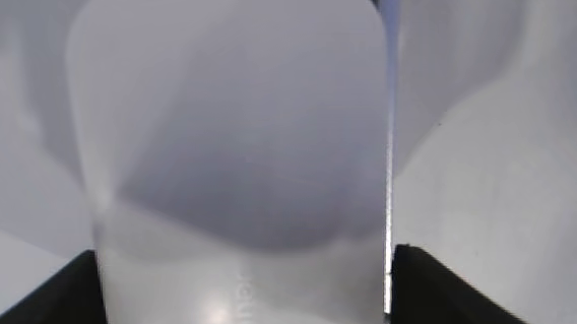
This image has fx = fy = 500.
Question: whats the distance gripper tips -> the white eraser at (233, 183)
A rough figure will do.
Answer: Approximately 3 cm

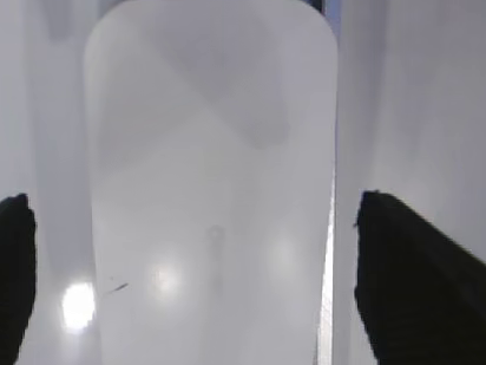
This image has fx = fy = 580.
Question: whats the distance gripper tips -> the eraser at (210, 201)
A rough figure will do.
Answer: Approximately 3 cm

